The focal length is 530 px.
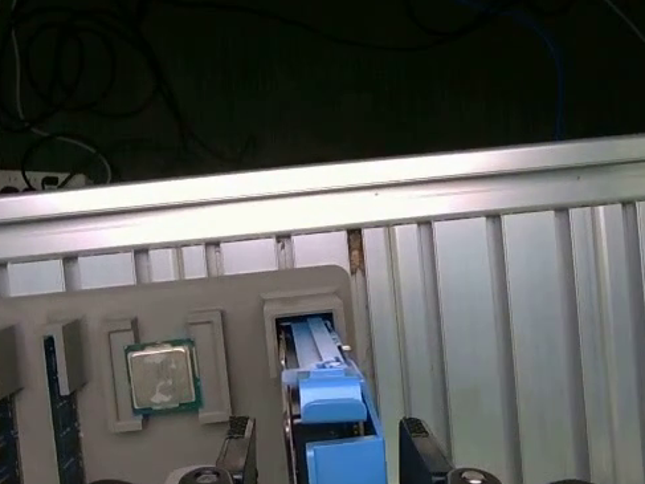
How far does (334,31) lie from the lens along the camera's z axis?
1100mm

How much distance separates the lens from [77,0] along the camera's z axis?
1066 millimetres

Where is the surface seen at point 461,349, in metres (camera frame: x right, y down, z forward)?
(0.079, 0.061, 0.301)

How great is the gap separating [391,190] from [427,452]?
18.8cm

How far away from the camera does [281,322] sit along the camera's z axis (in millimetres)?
257

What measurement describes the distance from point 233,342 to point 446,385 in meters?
0.12

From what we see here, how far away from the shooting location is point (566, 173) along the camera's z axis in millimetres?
300

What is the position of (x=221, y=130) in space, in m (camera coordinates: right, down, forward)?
(-0.212, -0.235, 1.093)

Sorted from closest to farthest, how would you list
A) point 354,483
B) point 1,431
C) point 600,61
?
1. point 354,483
2. point 1,431
3. point 600,61

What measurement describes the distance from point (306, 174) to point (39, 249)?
6.05 inches

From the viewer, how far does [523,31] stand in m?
1.13

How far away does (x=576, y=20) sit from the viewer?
3.730ft

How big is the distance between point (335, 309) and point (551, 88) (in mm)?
1076

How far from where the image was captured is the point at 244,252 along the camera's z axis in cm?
29.0

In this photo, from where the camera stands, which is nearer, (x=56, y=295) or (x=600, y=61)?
(x=56, y=295)

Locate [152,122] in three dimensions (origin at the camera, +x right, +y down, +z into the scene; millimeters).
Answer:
(-357, -251, 1085)

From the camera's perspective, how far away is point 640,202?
0.30 meters

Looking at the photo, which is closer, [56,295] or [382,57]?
[56,295]

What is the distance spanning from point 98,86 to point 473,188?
1.00 m

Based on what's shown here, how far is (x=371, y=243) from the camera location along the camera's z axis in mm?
295

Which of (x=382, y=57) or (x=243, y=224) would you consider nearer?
(x=243, y=224)

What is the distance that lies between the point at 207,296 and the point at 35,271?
0.318 ft

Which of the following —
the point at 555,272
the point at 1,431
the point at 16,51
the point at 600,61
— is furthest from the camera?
the point at 600,61
